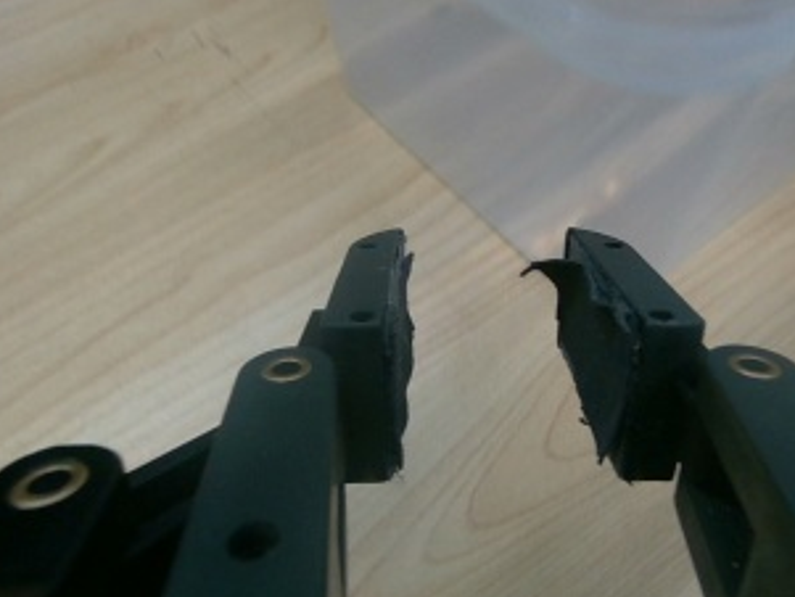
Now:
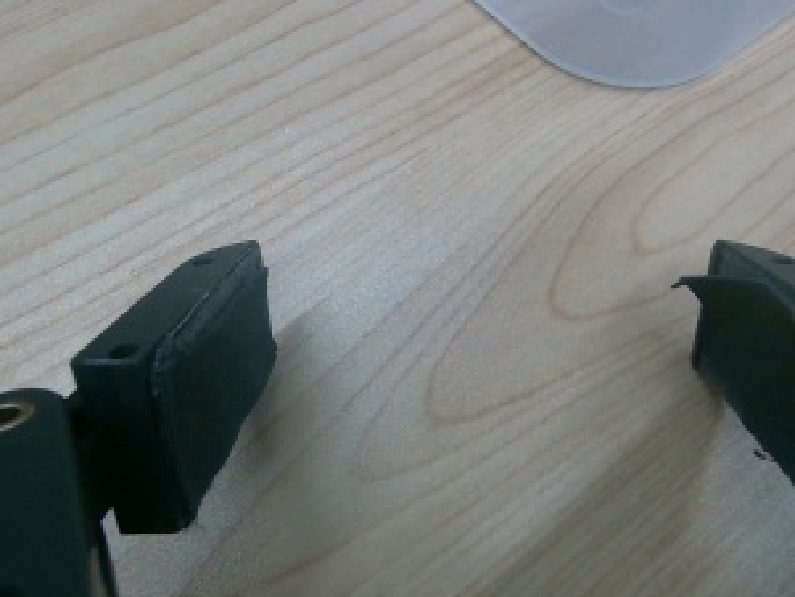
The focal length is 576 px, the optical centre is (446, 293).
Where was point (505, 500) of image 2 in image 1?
[517, 577]
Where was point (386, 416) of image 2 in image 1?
[445, 522]
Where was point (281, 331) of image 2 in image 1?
hidden
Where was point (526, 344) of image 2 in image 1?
[531, 476]
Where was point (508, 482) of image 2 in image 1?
[519, 566]
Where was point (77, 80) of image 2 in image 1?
[246, 295]
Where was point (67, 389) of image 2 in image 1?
hidden
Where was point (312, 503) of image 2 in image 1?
[402, 577]
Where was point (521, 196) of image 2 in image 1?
[528, 374]
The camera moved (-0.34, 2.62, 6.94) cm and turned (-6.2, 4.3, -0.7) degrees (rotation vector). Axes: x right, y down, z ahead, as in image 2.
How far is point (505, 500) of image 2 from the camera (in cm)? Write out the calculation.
Match in image 1: (517, 577)
Lens distortion: small
Without the rotation = (517, 577) rotated by (6.2, -4.3, 0.7) degrees = (468, 502)
Parallax in x = 468 − 505 = -37 px
Pixels from centre = 468 − 446 = 22 px
Depth = (focal length × move right − pixels from centre × move ahead) / parallax = (576 × (-0.34) − 22 × 6.94) / (-37) = (-195.84 − 152.68) / (-37) = -348.52 / (-37) = 9.4 cm
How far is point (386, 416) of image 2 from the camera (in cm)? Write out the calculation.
Match in image 1: (445, 522)
Lens distortion: small
Without the rotation = (445, 522) rotated by (6.2, -4.3, 0.7) degrees = (400, 453)
Parallax in y = 453 − 416 = 37 px
Pixels from centre = 453 − 293 = 160 px
Depth = (focal length × move down − pixels from centre × move ahead) / parallax = (576 × 2.62 − 160 × 6.94) / 37 = (1509.12 − 1110.4) / 37 = 398.72 / 37 = 10.8 cm
